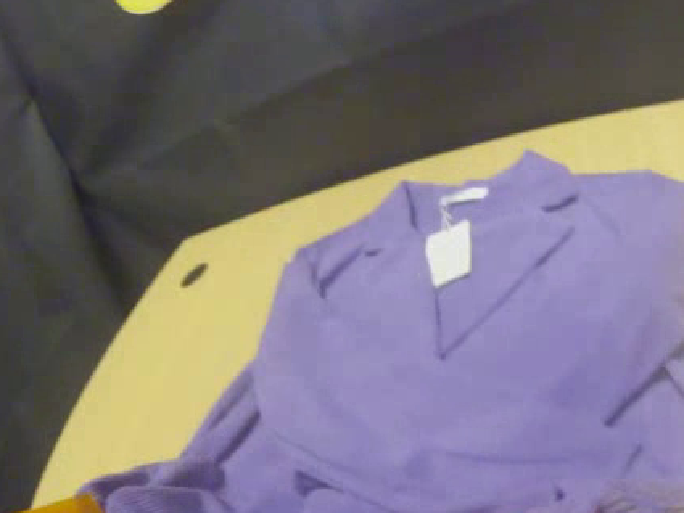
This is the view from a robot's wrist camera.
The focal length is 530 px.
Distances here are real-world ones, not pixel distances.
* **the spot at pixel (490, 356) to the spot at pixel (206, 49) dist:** 0.691 meters
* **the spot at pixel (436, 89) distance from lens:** 0.650 meters
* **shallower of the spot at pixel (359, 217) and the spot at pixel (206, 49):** the spot at pixel (359, 217)
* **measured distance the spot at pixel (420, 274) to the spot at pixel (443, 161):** 0.269 meters
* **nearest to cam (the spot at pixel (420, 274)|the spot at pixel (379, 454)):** the spot at pixel (379, 454)
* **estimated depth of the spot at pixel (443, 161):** 0.666 meters
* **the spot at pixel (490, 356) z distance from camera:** 0.327 meters
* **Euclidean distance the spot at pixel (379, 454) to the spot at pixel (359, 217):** 0.393 meters
